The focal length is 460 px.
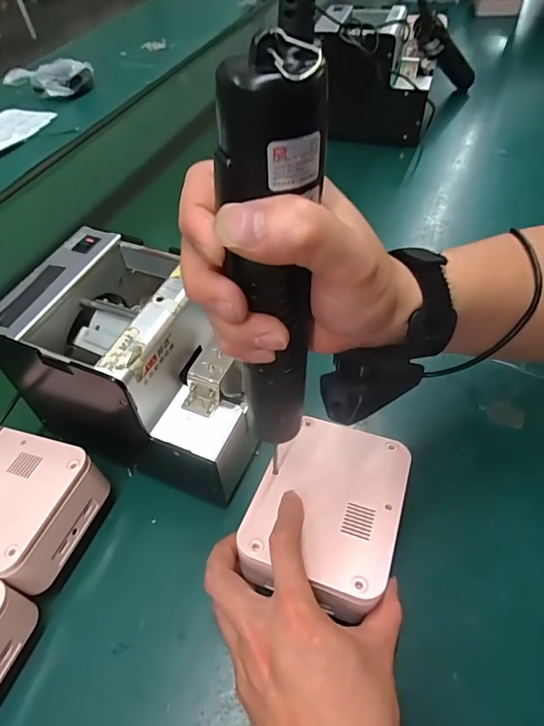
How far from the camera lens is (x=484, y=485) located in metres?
0.40

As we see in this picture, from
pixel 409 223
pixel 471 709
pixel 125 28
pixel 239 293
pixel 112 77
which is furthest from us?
pixel 125 28

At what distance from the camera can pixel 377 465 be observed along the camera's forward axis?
340 millimetres

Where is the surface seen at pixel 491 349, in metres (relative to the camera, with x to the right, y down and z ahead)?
(0.140, -0.008, 0.298)

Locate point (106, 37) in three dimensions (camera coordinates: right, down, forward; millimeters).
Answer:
(-428, -835, 1190)

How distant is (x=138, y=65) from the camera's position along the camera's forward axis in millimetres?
1108

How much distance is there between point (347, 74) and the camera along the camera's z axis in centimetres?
66.8

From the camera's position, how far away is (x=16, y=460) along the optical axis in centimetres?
34.5

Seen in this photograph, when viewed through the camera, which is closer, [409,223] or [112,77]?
[409,223]

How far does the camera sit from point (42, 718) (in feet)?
0.94

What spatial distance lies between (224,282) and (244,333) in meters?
0.03

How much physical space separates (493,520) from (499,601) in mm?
64

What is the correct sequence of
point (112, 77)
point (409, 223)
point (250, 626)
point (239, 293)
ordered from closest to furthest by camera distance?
point (239, 293)
point (250, 626)
point (409, 223)
point (112, 77)

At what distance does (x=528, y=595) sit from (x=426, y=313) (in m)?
0.25

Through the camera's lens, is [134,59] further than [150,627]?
Yes

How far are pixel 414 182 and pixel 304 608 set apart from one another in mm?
620

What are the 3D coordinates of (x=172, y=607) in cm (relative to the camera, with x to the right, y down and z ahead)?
(-7.3, 17.9, 32.6)

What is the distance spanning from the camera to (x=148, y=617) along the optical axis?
1.055 feet

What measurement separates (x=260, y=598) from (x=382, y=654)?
0.07m

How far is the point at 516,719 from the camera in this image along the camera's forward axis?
29.9 centimetres

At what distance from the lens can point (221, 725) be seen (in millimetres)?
282

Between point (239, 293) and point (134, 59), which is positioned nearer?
point (239, 293)

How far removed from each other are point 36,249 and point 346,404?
69.5 cm
